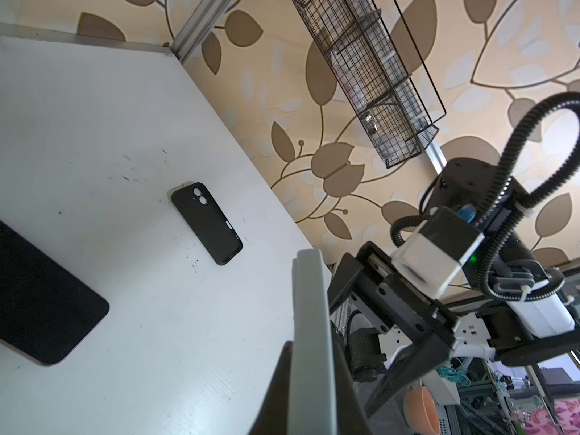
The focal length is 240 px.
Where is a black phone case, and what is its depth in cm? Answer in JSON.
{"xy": [209, 224], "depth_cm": 46.0}
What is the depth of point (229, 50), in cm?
63.0
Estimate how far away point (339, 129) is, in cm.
64.8
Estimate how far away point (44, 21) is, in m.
0.379
